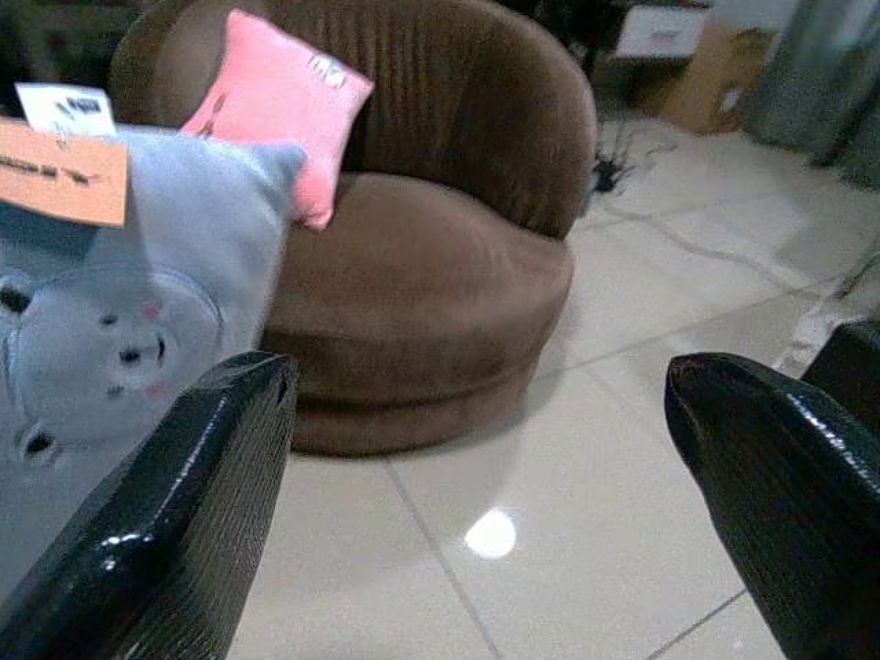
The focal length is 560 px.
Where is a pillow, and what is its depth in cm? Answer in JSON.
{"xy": [279, 90], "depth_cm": 89.9}
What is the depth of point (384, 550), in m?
0.853
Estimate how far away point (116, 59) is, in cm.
88.9
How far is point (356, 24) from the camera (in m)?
1.055
